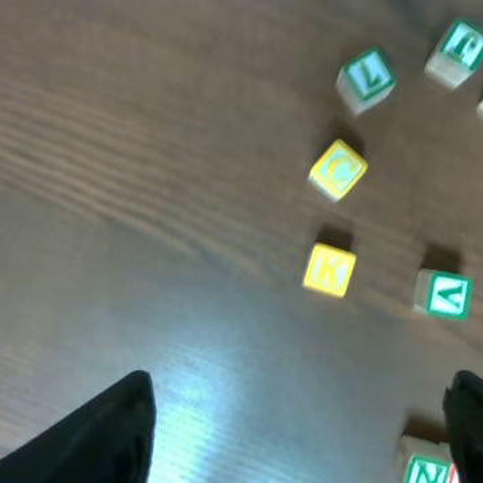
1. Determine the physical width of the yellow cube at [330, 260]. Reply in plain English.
The real width of the yellow cube at [330, 260] is roughly 30 mm.
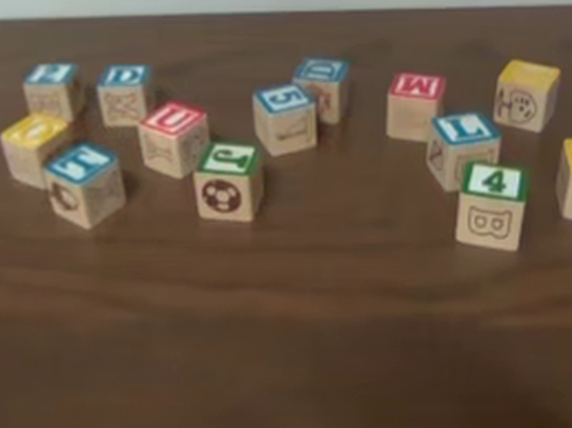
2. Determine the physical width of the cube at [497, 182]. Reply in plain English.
The real width of the cube at [497, 182] is roughly 29 mm.
